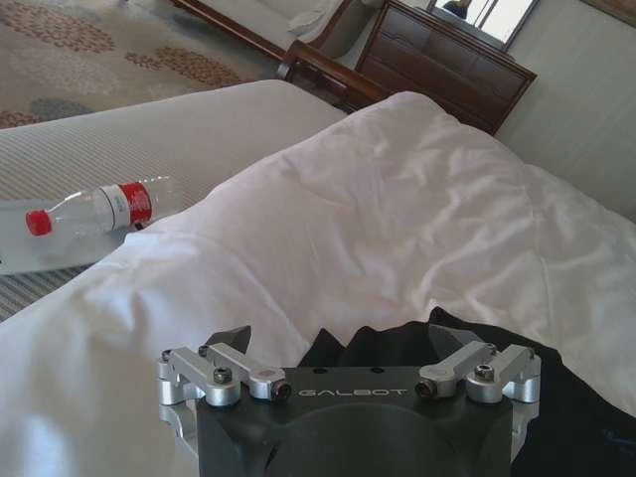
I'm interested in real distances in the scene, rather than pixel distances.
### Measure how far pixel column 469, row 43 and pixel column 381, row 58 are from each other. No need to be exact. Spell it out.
Sixty centimetres

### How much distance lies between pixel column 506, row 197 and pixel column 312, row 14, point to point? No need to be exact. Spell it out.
Two hundred forty-four centimetres

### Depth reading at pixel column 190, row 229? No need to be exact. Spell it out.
Thirty-five centimetres

